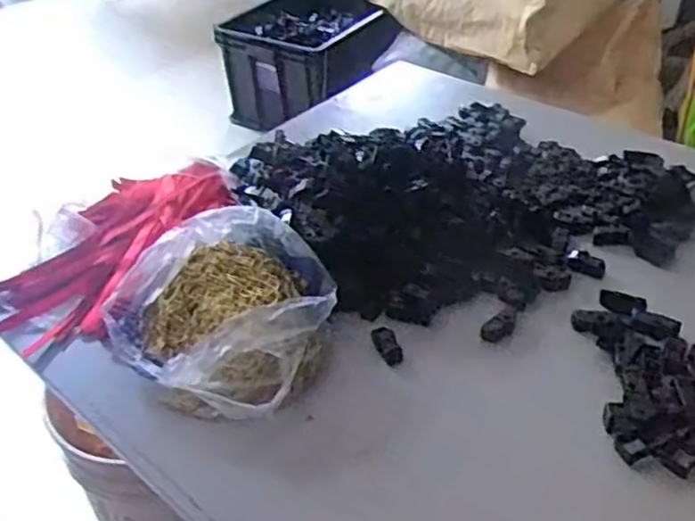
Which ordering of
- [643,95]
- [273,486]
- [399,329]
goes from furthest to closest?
[643,95] > [399,329] > [273,486]

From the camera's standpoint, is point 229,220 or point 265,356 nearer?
point 265,356

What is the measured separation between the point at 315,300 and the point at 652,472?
0.322 m

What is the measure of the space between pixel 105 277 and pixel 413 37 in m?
1.398

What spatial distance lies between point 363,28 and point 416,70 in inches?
31.87

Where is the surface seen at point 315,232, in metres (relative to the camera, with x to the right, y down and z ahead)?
(-0.033, -0.029, 0.737)

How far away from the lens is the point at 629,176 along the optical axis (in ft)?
2.874

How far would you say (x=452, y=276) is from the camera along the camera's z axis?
0.740m

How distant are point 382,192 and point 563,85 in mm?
1214

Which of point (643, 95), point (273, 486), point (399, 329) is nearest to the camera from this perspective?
point (273, 486)

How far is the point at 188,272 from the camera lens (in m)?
0.731

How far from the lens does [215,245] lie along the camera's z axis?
72.2cm

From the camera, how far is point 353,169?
77.5 cm

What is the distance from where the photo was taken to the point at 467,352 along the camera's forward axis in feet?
2.309

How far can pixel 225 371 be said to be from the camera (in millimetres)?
638

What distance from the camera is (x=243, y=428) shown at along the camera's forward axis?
2.065ft

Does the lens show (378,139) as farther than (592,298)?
Yes

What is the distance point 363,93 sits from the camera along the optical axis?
1.073m

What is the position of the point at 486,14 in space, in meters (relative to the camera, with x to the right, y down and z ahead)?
(0.373, -0.656, 1.910)

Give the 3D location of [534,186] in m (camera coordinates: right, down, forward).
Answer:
(0.224, -0.088, 0.858)

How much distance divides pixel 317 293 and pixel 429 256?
135mm

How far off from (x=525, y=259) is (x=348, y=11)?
1495 mm

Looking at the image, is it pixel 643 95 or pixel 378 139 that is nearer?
pixel 378 139
